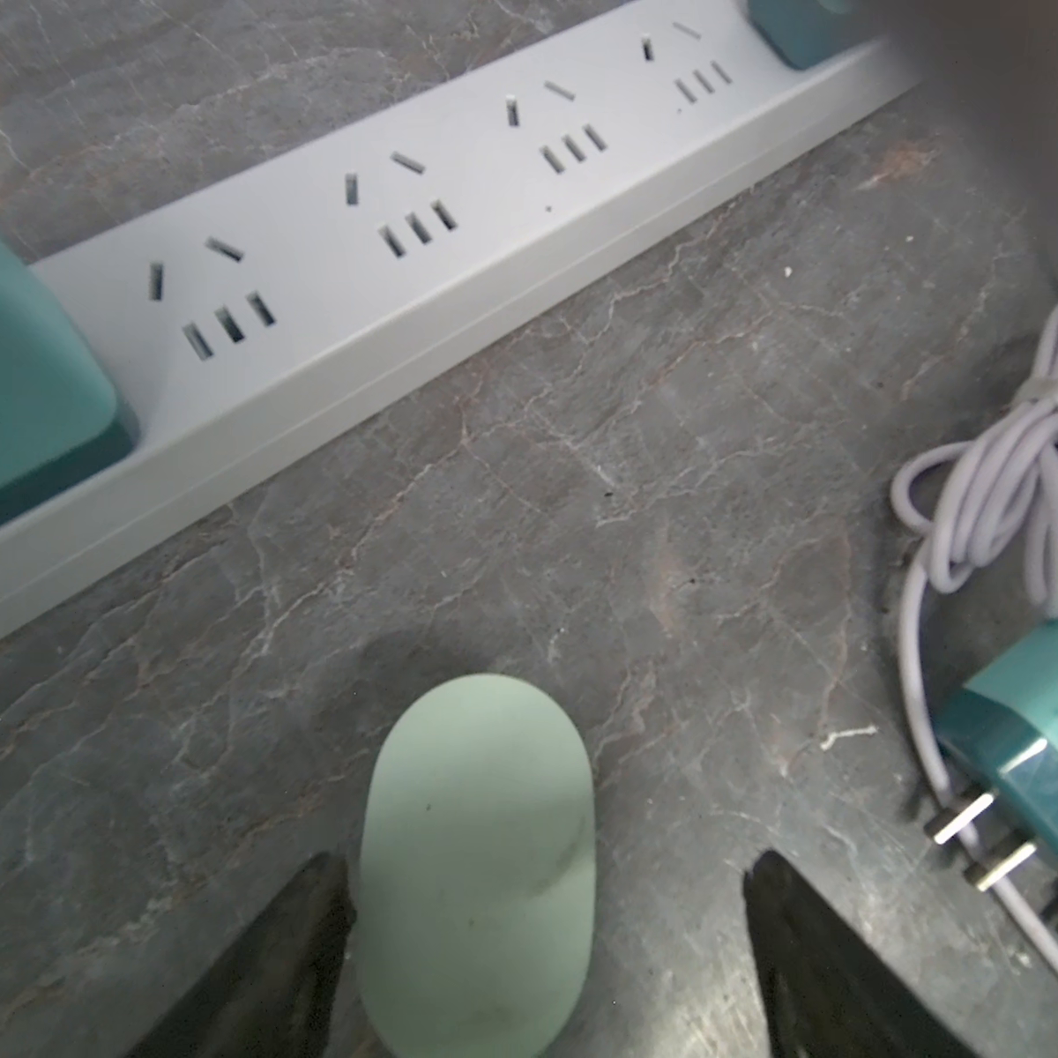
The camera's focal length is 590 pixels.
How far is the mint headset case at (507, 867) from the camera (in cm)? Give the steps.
Physical size ~ 4.0 cm
Edges: (356, 861), (596, 872)
Size in the image = sqrt((596 - 356)**2 + (872 - 861)**2) = 240 px
Distance from the camera = focal length * physical size / size in the image = 590 * 4.0 / 240 = 9.8 cm
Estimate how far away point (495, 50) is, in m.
0.180
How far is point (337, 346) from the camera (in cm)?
11.5
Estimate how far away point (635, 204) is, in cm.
14.4
